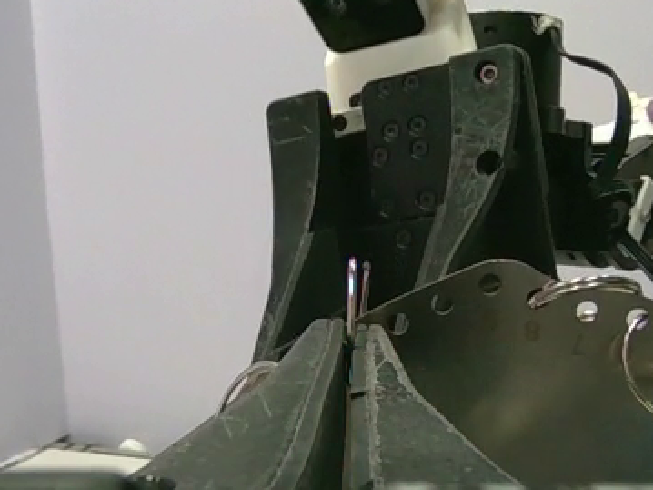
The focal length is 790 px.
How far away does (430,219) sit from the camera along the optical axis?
0.863 feet

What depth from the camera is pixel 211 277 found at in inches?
38.36

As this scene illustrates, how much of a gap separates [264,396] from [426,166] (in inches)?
6.75

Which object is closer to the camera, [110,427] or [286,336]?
[286,336]

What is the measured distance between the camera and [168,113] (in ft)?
3.173

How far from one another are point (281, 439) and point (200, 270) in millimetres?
901

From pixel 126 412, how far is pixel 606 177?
2.728 feet

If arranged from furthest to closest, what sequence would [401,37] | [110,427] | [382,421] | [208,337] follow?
1. [110,427]
2. [208,337]
3. [401,37]
4. [382,421]

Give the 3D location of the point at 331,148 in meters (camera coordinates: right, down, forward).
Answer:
(0.002, -0.033, 0.271)

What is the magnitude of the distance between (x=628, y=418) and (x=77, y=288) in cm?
99.2

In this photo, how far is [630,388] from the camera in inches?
5.68

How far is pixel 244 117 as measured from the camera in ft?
3.043

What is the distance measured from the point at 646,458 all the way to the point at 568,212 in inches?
9.05

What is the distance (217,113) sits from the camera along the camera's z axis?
0.941 meters

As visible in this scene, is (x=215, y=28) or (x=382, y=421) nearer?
(x=382, y=421)

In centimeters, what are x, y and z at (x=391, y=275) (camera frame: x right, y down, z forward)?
(2.3, 1.0, 26.7)

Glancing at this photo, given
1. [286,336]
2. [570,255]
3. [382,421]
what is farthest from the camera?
[570,255]

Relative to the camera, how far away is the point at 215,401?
99.5cm

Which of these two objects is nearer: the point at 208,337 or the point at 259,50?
the point at 259,50

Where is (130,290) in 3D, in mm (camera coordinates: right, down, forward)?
(-250, 58, 1025)

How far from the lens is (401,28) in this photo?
27.7 centimetres

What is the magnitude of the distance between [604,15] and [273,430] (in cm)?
76.6

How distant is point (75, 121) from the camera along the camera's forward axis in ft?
3.359
